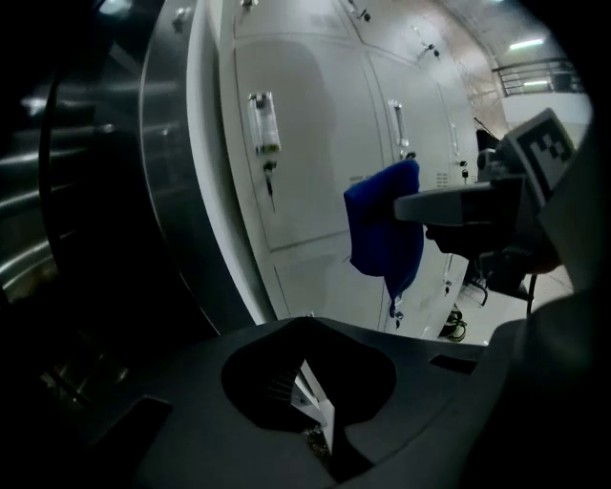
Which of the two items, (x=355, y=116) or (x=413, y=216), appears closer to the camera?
(x=413, y=216)

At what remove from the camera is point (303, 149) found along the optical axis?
0.233m

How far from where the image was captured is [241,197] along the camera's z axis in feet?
0.774

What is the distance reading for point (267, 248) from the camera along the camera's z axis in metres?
0.275

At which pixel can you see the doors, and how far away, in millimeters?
[305,142], 229 millimeters

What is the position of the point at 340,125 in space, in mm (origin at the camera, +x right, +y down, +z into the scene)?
(67, -229, 227)

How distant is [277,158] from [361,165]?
0.167m

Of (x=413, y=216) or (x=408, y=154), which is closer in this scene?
(x=413, y=216)

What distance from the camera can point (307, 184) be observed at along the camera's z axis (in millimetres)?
257

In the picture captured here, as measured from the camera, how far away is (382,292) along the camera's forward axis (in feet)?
1.250

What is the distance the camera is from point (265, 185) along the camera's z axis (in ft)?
0.786

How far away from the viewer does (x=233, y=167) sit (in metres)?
0.219

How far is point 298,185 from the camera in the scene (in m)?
0.253

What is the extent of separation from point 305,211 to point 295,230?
0.041 m

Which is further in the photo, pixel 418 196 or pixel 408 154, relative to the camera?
pixel 408 154

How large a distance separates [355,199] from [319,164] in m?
0.151

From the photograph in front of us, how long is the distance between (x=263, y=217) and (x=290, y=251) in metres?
0.086

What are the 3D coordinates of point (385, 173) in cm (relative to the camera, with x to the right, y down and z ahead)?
(8.2, -7.3, 12.8)

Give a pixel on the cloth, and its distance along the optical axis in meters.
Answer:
(384,229), 0.151 meters
